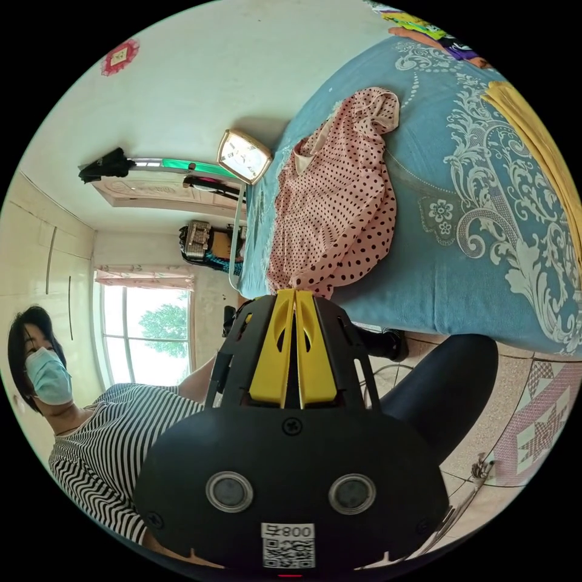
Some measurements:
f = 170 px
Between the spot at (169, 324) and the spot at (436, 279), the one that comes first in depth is the spot at (436, 279).
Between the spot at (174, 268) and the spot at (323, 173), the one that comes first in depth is the spot at (323, 173).
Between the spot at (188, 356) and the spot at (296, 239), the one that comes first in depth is the spot at (296, 239).
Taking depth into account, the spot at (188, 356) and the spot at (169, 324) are 0.8 metres apart.
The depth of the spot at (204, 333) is 3.1 metres.
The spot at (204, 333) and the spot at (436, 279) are 3.6 metres apart.
